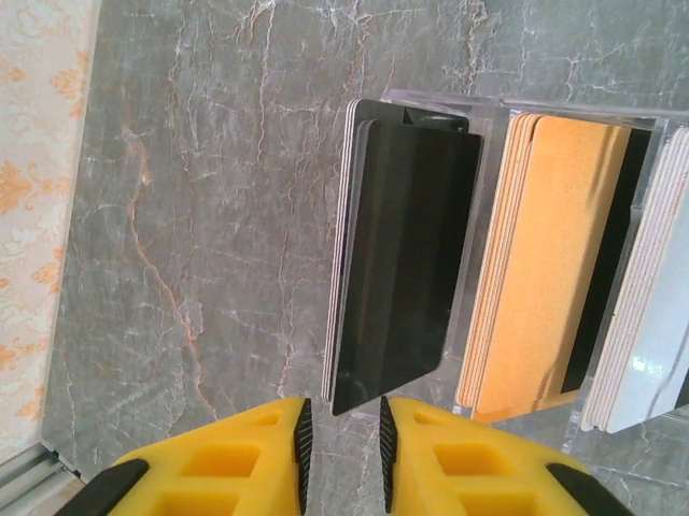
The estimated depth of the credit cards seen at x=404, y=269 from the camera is 0.123 meters.
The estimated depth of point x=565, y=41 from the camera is 0.146 meters.
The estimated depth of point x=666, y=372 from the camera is 0.115 meters.
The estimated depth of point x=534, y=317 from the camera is 0.116 meters.
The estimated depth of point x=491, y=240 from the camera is 0.114 meters.
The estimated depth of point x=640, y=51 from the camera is 0.138 meters.
